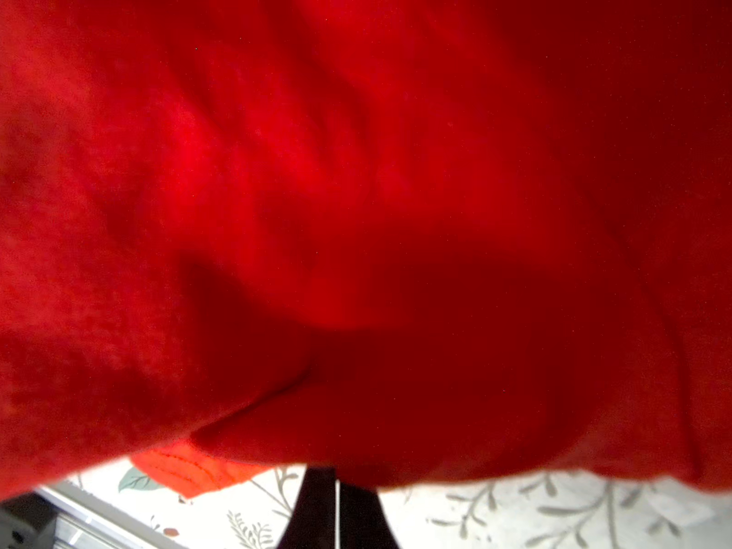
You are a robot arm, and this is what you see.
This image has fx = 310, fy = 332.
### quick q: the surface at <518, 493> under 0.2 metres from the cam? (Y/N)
Y.

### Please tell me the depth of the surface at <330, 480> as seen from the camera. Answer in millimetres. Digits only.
72

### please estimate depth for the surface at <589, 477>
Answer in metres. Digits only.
0.09

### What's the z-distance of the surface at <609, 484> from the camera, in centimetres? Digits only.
9

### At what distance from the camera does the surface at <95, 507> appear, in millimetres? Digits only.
134

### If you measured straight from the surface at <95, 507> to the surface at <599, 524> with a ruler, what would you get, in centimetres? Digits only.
20

